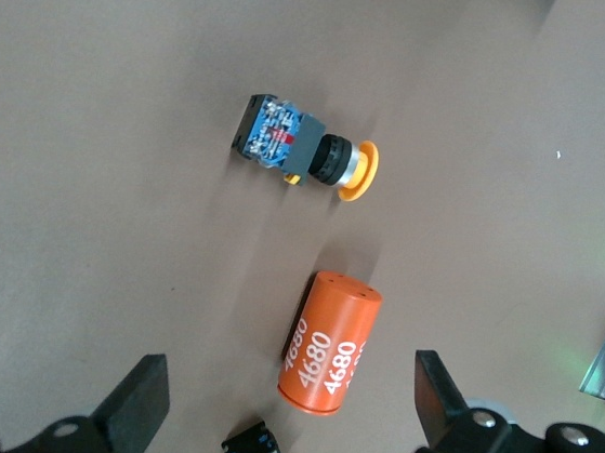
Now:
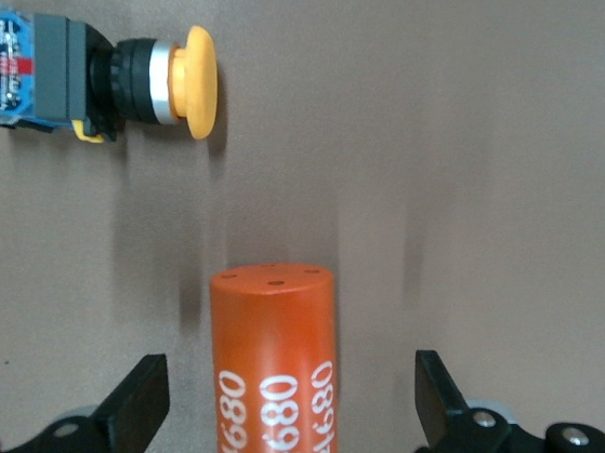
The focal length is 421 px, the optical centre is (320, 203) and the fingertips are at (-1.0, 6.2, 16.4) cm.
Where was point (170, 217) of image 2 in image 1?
[294, 230]
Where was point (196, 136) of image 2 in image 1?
[346, 199]
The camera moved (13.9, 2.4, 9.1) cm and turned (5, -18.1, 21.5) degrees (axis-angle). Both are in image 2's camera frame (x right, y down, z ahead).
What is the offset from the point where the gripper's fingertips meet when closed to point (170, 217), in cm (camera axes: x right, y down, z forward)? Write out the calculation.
In image 1: (294, 230)
Lens distortion: small
Corrected for the turn = (294, 230) rotated by (-5, 18.1, -21.5) degrees = (446, 251)
Shift in x = 446 - 170 = 276 px
Pixels from centre = 446 - 320 = 126 px
Depth = (focal length × move right - pixels from centre × move ahead) / shift = (421 × 13.9 - 126 × 9.1) / 276 = (5851.9 - 1146.6) / 276 = 4705.3 / 276 = 17.0 cm
Right of the camera = (x - centre x) × depth / focal length = (170 - 320) × 17.0 / 421 = -6.1 cm
Down from the camera = (y - centre y) × depth / focal length = (217 - 203) × 17.0 / 421 = 0.6 cm
Offset = (right, down, depth) - fingertips = (-6.1, 0.6, 17.0) - (-1.0, 6.2, 16.4) = (-5.1, -5.6, 0.6) cm
Would the fingertips close on that exact spot? no
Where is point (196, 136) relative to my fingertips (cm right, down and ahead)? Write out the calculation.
In image 1: (346, 199)
Lens distortion: small
Corrected for the turn = (346, 199) rotated by (-5, 18.1, -21.5) degrees = (487, 200)
Shift in x = 487 - 196 = 291 px
Pixels from centre = 487 - 320 = 167 px
Depth = (focal length × move right - pixels from centre × move ahead) / shift = (421 × 13.9 - 167 × 9.1) / 291 = (5851.9 - 1519.7) / 291 = 4332.2 / 291 = 14.9 cm
Right of the camera = (x - centre x) × depth / focal length = (196 - 320) × 14.9 / 421 = -4.4 cm
Down from the camera = (y - centre y) × depth / focal length = (136 - 203) × 14.9 / 421 = -2.4 cm
Offset = (right, down, depth) - fingertips = (-4.4, -2.4, 14.9) - (-1.0, 6.2, 16.4) = (-3.4, -8.6, -1.5) cm
Would the fingertips close on that exact spot? no
